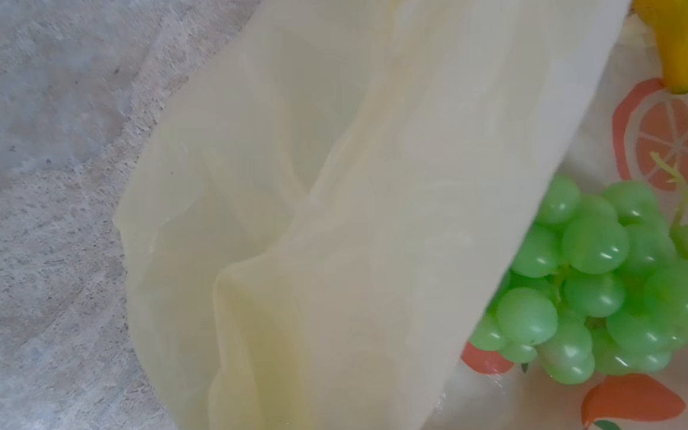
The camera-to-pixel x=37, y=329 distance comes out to 12 cm.
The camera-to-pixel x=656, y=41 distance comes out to 20 cm.
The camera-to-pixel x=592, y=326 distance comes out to 16 cm.
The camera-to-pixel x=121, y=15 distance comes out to 13 cm.
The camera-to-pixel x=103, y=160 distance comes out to 13 cm.
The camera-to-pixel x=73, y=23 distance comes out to 13 cm.
